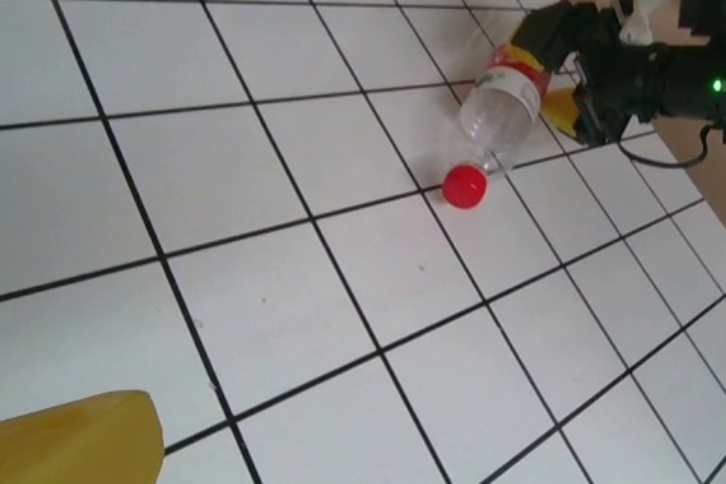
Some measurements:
sideways move needed to align with the bottle?
a) 1.3 in left b) 1.3 in right
b
how much further does the gripper need to advance to be level with the bottle
a) 16.3 in b) 33.4 in
a
